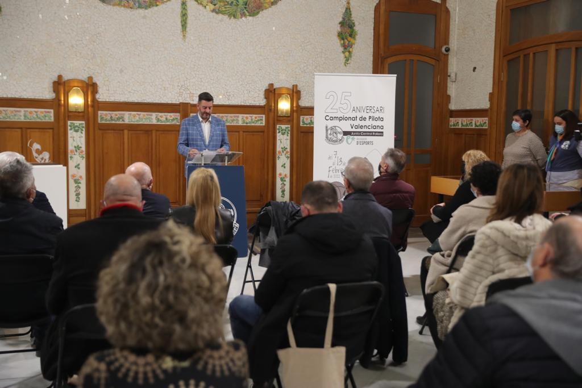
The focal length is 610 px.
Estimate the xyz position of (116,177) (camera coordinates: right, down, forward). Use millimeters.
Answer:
(-751, -71, 2633)

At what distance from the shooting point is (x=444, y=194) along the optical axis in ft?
26.0

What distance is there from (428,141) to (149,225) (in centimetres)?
691

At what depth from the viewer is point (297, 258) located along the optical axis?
2.52 m

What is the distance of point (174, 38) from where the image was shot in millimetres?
7637

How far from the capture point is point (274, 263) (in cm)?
255

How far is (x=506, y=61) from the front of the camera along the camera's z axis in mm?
7934

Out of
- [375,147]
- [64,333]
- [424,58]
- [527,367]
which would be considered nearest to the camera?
[527,367]

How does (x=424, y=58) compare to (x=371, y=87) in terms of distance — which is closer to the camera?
(x=371, y=87)

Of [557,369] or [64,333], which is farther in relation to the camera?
[64,333]

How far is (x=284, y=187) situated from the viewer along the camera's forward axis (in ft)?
27.2

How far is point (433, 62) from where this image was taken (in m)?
8.67

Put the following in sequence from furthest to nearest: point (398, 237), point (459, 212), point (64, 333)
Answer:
1. point (398, 237)
2. point (459, 212)
3. point (64, 333)

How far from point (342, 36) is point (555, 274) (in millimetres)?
7261

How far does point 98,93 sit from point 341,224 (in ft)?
18.5

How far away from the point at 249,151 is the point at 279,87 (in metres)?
0.94

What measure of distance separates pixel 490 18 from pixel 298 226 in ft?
21.7

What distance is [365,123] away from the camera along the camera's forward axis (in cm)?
709

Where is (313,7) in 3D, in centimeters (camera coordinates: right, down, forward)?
(30, -248, 816)

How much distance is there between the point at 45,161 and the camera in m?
7.27

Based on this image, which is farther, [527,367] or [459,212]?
[459,212]

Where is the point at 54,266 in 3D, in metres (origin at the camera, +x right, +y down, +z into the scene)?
(-0.94, 0.29, 2.44)

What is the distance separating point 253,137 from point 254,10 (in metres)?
1.64
